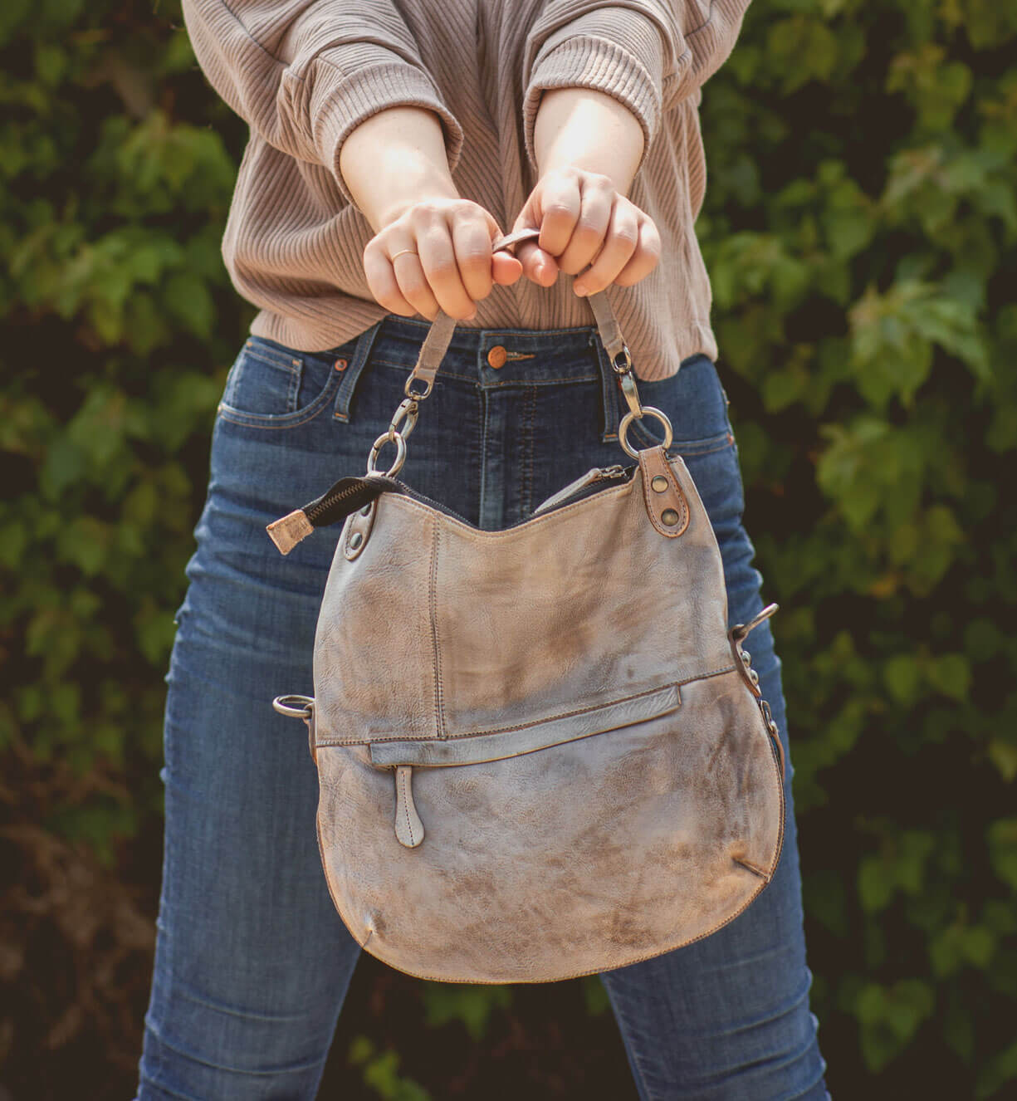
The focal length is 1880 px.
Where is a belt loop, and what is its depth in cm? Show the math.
Position in the image: (607, 390)
Edges: (597, 330), (613, 439)
Apparent size = √((613 − 597)² + (439 − 330)²) = 110 px
Physical size ≈ 7.8 cm
Distance from the camera = focal length × physical size ÷ apparent size = 1880 × 7.8 ÷ 110 = 133.3 cm
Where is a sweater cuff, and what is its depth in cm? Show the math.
Position in the image: (370, 100)
Edges: (310, 115), (442, 101)
Apparent size = √((442 − 310)² + (115 − 101)²) = 133 px
Physical size ≈ 8.1 cm
Distance from the camera = focal length × physical size ÷ apparent size = 1880 × 8.1 ÷ 133 = 114.5 cm
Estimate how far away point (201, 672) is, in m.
1.386
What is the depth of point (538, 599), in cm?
119.2
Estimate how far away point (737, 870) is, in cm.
118.9
